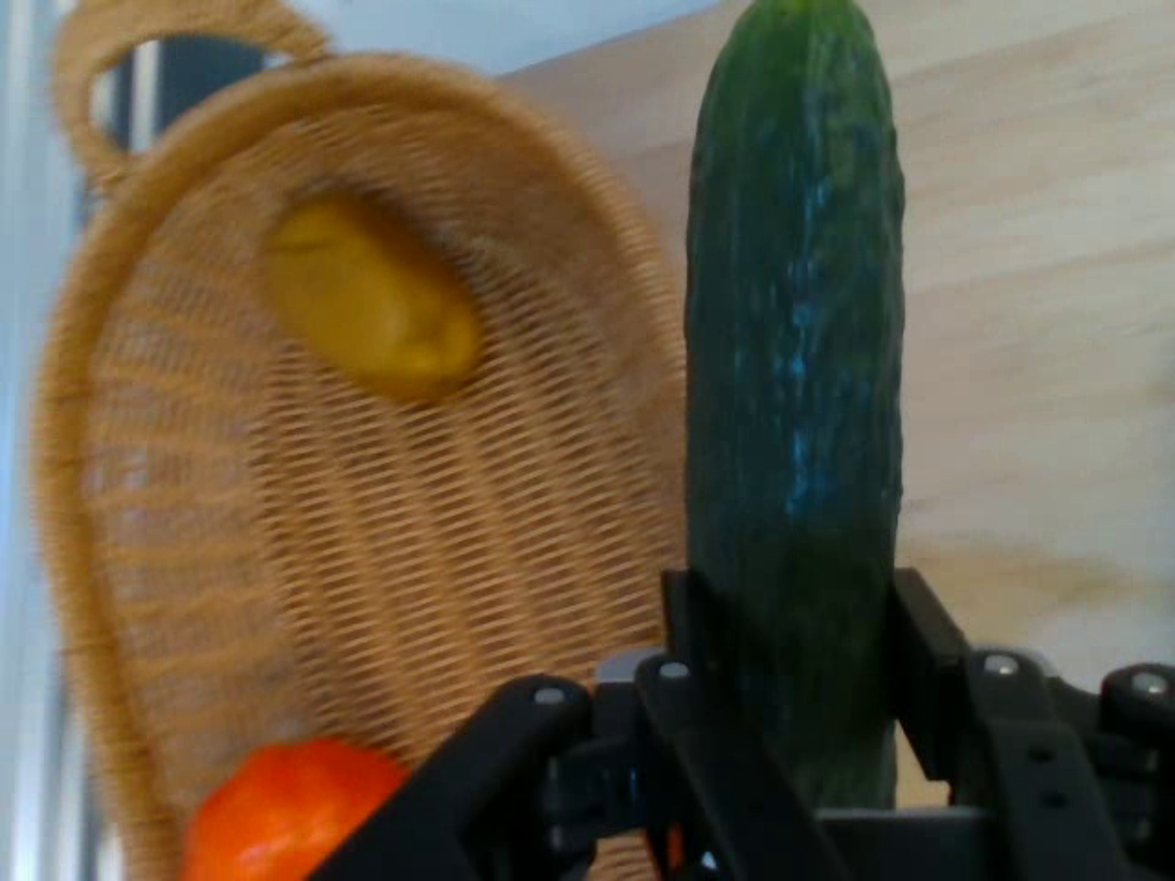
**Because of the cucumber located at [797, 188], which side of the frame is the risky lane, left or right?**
Right.

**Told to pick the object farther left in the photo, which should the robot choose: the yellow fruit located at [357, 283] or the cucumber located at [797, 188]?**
The yellow fruit.

